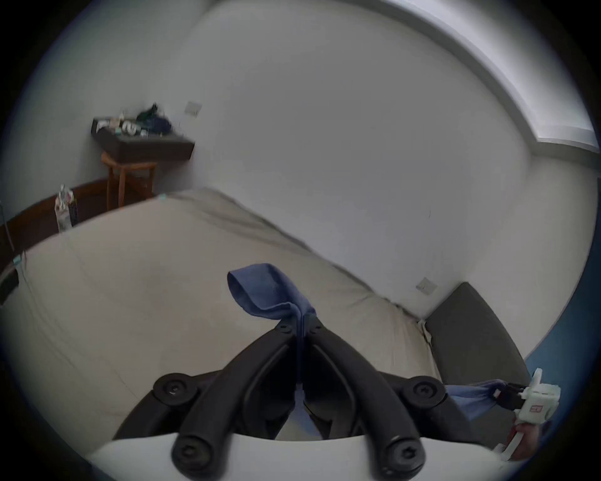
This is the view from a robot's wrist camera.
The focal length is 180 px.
Operator: When you look at this photo, can you tell me which of the two, pixel x=407, y=270 or pixel x=432, y=198, is positioned farther away from the camera that took it? Format: JSON
Robot: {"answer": "pixel x=407, y=270"}
Operator: Which is the more faraway one, pixel x=239, y=210 or pixel x=362, y=142? Format: JSON
Robot: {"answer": "pixel x=239, y=210"}
Operator: Is it pixel x=264, y=324 or pixel x=415, y=338 that's closer to the camera? Format: JSON
Robot: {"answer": "pixel x=264, y=324"}
Operator: Based on this photo, what's the distance between pixel x=432, y=198 and pixel x=362, y=142, in metres? Format: JSON
Robot: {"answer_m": 0.537}
Operator: depth of pixel x=361, y=211
Measure in metres. Format: JSON
Robot: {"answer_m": 0.987}
